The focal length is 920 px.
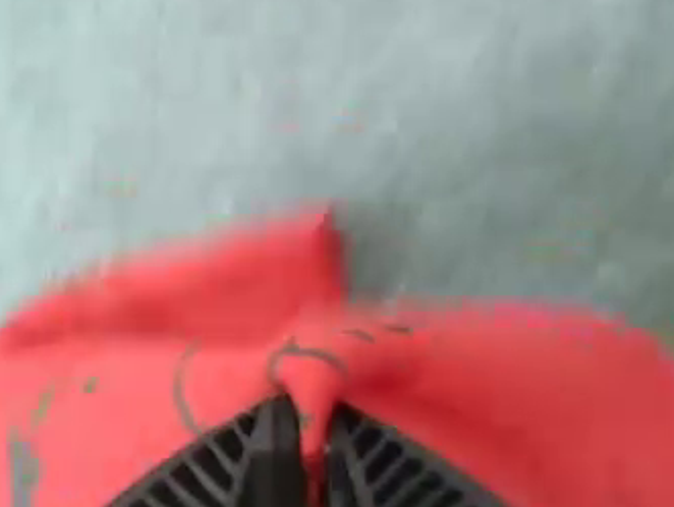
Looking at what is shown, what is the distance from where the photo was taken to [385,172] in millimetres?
321

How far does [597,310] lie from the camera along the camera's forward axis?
285 mm

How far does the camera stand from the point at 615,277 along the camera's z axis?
0.285 metres

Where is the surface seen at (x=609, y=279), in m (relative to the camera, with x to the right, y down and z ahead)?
(0.085, 0.008, 0.286)

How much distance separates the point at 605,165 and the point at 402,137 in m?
0.070

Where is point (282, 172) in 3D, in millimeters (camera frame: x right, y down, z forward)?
(-20, -30, 336)

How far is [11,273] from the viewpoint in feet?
1.229

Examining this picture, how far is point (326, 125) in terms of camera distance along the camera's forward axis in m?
0.332

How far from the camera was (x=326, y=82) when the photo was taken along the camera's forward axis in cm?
33.5

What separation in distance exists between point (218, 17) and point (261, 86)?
0.036 metres

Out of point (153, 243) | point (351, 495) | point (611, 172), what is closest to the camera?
point (351, 495)

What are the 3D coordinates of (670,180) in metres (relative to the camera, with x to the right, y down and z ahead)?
(0.104, -0.023, 0.284)

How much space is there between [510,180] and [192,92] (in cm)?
13.0

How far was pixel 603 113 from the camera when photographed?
0.970 feet

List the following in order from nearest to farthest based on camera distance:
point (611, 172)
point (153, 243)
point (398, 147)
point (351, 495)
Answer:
point (351, 495)
point (611, 172)
point (398, 147)
point (153, 243)

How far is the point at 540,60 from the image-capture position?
30.6cm

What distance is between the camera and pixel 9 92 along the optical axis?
393 millimetres

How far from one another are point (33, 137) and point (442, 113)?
17.4cm

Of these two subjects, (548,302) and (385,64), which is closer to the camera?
(548,302)

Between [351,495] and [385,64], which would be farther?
[385,64]

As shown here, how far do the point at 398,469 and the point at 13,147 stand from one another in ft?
1.041

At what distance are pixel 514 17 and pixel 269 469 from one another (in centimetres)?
23.4
